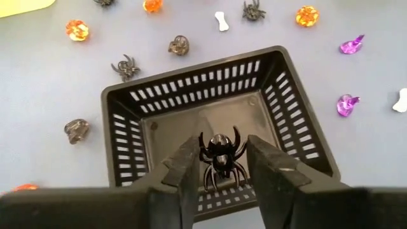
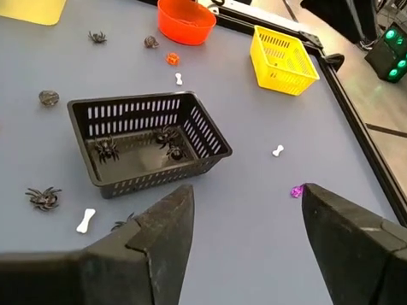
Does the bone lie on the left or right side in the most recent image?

Left

